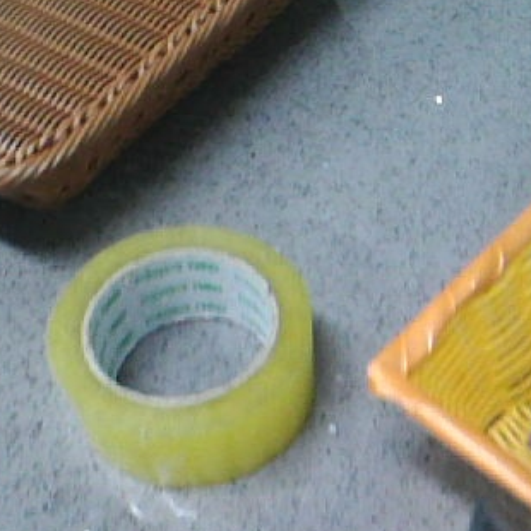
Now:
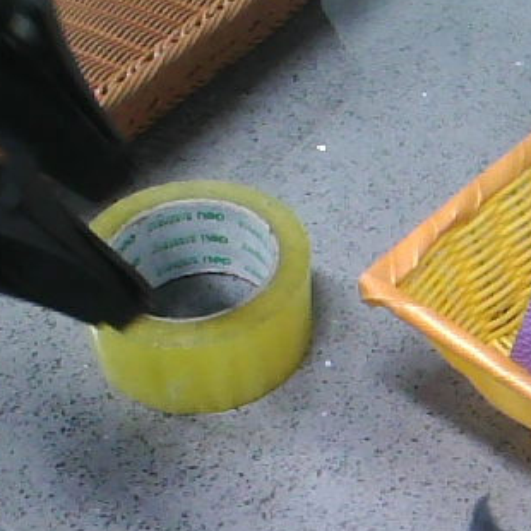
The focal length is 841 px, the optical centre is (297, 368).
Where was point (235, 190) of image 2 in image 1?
[229, 238]
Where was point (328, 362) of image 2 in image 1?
[332, 426]
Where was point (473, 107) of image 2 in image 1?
[492, 114]
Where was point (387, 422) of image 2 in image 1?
[396, 499]
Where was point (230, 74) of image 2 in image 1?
[226, 73]
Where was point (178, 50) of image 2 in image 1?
[166, 66]
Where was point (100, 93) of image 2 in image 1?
[80, 120]
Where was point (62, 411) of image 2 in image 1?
[44, 485]
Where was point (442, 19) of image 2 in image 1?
[459, 5]
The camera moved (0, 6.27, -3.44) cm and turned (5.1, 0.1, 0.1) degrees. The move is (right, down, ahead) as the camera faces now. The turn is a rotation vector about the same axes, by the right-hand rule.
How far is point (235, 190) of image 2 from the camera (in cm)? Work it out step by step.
Match in image 1: (229, 238)
Lens distortion: small
Corrected for the turn = (229, 238) rotated by (-5.1, -0.1, -0.1) degrees = (228, 314)
Disparity in y = 314 - 190 = 124 px
Pixels from centre = 314 - 368 = -54 px
Depth = (focal length × move down - pixels from centre × move ahead) / disparity = (841 × 6.27 - (-54) × (-3.44)) / 124 = (5273.07 - 185.76) / 124 = 5087.31 / 124 = 41.0 cm
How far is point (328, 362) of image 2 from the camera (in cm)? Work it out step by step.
Match in image 1: (332, 426)
Lens distortion: small
Corrected for the turn = (332, 426) rotated by (-5.1, -0.1, -0.1) degrees = (331, 502)
Disparity in y = 502 - 362 = 140 px
Pixels from centre = 502 - 368 = 134 px
Depth = (focal length × move down - pixels from centre × move ahead) / disparity = (841 × 6.27 - 134 × (-3.44)) / 140 = (5273.07 - (-460.96)) / 140 = 5734.03 / 140 = 41.0 cm
